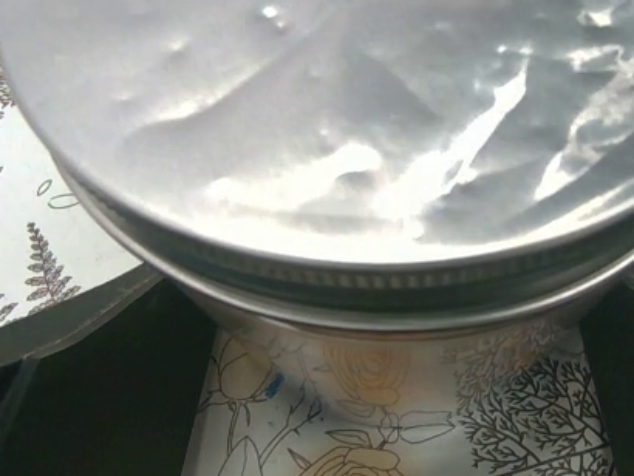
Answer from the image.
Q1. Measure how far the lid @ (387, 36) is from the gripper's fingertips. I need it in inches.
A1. The gap is 3.7 in.

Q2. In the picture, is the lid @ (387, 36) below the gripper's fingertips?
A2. No.

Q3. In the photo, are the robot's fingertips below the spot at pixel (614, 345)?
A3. No.

